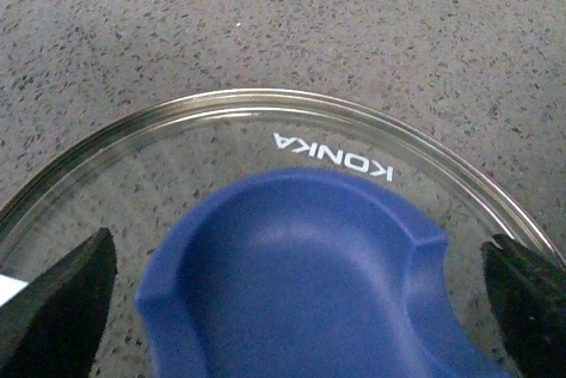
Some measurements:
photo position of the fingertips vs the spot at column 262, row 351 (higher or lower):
higher
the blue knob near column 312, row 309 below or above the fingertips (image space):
below
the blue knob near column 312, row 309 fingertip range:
0.9 in
